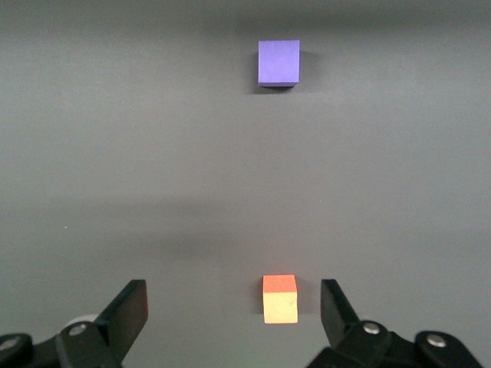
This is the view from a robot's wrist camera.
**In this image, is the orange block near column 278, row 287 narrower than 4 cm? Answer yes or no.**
No.

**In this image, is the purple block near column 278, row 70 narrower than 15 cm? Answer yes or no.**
Yes.

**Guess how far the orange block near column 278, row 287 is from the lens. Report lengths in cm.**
Roughly 55.1 cm.

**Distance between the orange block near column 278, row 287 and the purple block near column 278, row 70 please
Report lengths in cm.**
Roughly 37.8 cm.

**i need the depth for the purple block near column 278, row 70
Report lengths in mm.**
Roughly 459 mm.

